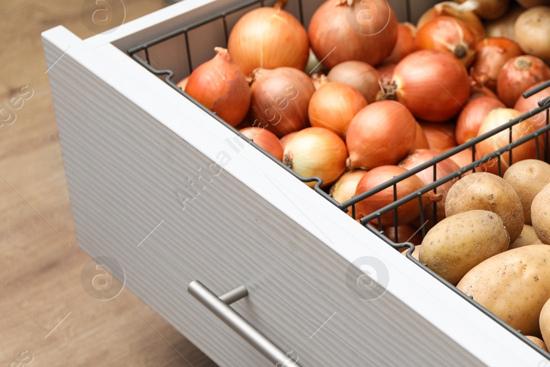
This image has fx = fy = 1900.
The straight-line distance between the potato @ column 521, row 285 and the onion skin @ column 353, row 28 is 0.41 metres.
